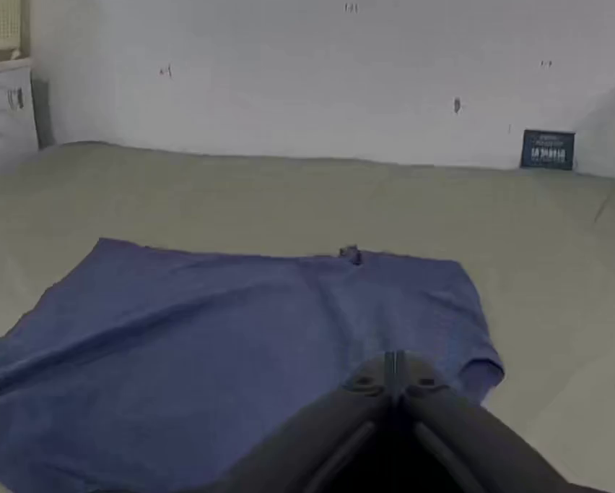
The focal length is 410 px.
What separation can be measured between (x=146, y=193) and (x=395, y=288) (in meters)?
0.671

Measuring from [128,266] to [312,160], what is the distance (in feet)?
2.391

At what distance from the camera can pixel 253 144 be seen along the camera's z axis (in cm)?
132.9

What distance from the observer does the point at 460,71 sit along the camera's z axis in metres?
1.075

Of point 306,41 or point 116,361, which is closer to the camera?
point 116,361

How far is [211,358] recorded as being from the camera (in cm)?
47.2

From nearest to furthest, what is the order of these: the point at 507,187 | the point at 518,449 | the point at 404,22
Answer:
the point at 518,449, the point at 507,187, the point at 404,22

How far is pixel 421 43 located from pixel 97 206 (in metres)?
0.980

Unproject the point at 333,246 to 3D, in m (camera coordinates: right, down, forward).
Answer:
(0.045, 0.001, 0.709)

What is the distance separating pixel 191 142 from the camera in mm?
1380

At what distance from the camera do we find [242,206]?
0.888 metres

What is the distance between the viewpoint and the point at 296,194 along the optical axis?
0.964 meters

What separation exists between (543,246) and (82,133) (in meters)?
1.640

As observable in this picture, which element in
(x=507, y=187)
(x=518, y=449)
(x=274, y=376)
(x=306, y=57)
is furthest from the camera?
(x=306, y=57)

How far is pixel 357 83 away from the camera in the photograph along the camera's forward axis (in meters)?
1.165

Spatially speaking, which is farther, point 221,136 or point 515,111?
point 221,136

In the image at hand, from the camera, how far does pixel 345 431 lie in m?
0.080

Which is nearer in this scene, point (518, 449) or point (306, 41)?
point (518, 449)

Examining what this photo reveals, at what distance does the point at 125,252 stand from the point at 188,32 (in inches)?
34.65

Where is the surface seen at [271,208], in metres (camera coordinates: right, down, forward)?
(-0.078, -0.079, 0.876)

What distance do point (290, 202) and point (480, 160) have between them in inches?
26.09

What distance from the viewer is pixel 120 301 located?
22.12 inches

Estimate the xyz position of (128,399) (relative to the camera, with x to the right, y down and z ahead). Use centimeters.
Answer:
(-19.9, 16.8, 41.3)
